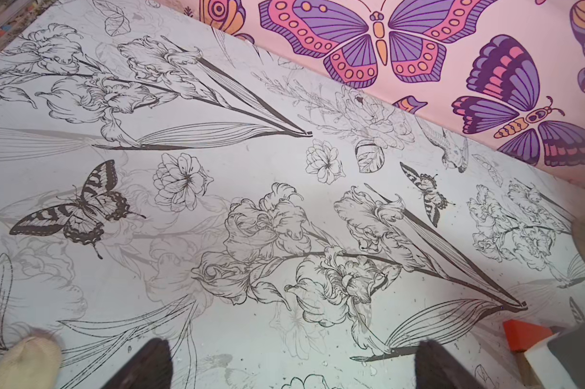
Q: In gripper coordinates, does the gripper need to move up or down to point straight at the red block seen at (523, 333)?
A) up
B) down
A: B
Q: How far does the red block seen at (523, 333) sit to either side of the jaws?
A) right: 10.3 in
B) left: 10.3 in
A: A
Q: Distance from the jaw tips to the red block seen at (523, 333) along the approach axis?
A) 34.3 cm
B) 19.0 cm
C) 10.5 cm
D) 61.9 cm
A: B
